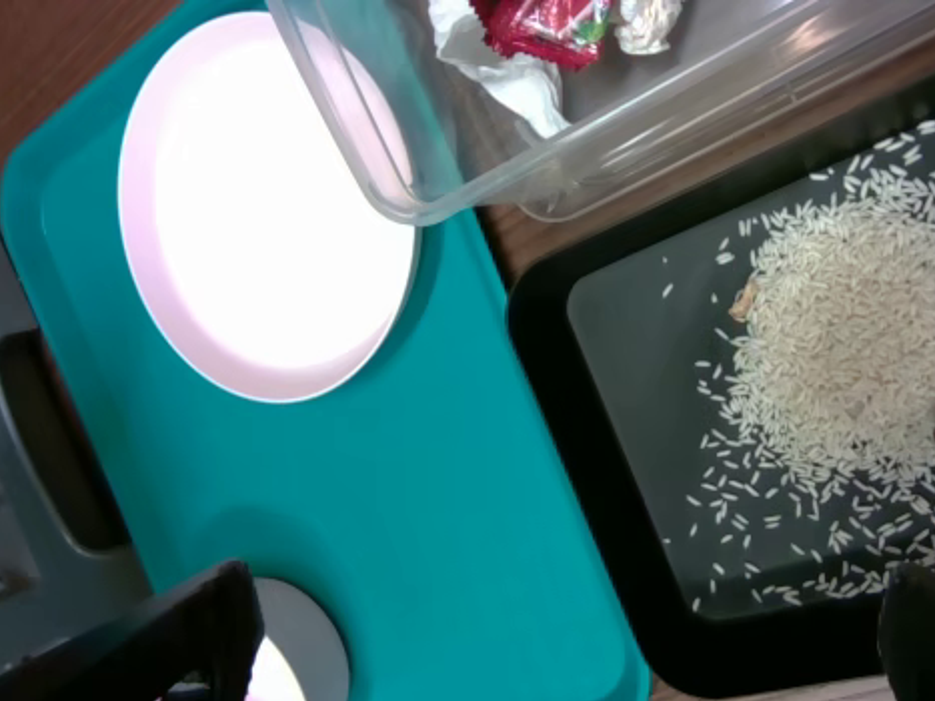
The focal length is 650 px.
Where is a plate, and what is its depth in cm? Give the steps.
Location: (273, 263)
Endpoints: (149, 76), (352, 374)
Apparent size = sqrt((352 - 149)^2 + (374 - 76)^2) = 361 px
True size: about 18.3 cm
Distance = focal length * true size / apparent size = 650 * 18.3 / 361 = 33.0 cm
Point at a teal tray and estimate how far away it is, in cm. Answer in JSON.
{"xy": [383, 491], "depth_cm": 34.5}
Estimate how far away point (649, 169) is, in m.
0.267
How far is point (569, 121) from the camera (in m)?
0.267
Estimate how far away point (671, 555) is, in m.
0.293
